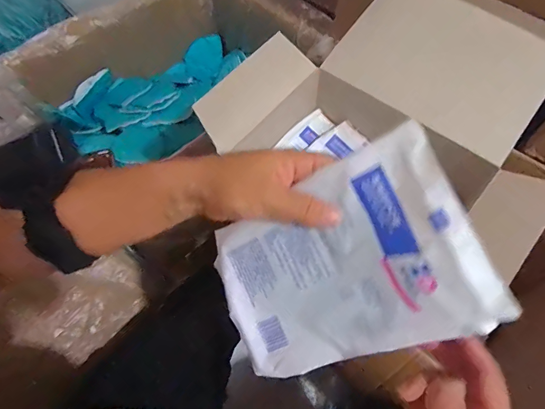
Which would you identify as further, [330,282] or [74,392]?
[74,392]

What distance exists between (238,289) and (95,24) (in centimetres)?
78.5

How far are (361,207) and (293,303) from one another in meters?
0.093

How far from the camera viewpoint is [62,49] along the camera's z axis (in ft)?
2.612

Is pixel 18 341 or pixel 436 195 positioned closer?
pixel 436 195

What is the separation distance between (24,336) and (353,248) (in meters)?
0.526

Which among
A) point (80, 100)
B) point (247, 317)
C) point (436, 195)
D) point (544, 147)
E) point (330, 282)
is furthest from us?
point (80, 100)

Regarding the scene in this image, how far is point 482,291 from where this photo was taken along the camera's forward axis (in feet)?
0.672

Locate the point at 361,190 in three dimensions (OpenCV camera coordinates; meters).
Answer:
(0.060, -0.009, 0.244)

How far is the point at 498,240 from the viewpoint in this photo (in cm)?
36.3

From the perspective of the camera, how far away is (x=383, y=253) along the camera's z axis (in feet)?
0.784

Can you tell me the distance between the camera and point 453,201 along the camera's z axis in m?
0.214

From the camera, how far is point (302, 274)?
274 mm

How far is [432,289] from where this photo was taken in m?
0.221

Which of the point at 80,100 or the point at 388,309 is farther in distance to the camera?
the point at 80,100

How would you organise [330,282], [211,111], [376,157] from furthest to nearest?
[211,111]
[330,282]
[376,157]

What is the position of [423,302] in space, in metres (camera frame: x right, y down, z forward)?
(0.095, 0.061, 0.226)

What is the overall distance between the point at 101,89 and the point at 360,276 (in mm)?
862

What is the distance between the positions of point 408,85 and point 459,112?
77 mm

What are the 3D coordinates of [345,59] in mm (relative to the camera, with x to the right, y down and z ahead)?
(103, -204, 513)

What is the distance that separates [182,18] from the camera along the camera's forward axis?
96.0cm

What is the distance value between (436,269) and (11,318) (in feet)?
1.940

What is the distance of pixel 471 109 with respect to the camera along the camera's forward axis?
0.478m
